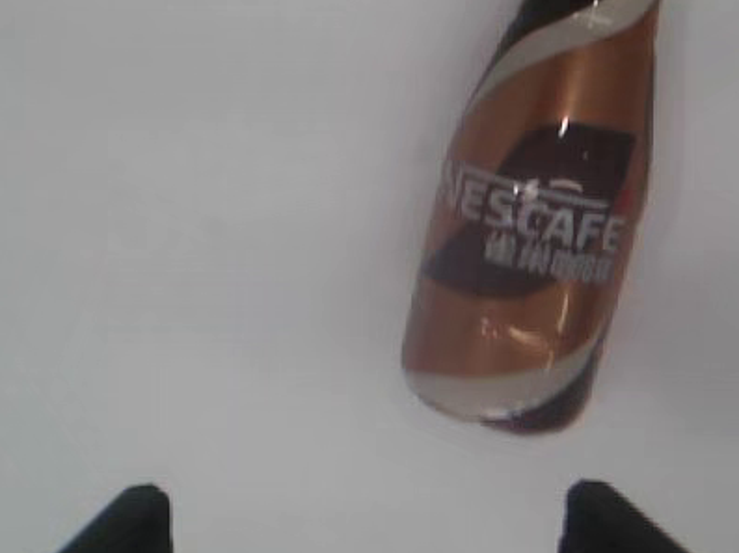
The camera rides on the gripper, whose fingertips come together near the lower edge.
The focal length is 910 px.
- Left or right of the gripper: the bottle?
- right
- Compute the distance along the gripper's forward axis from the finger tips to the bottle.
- 13.3 centimeters ahead.
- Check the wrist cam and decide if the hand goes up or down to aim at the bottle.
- Go up.
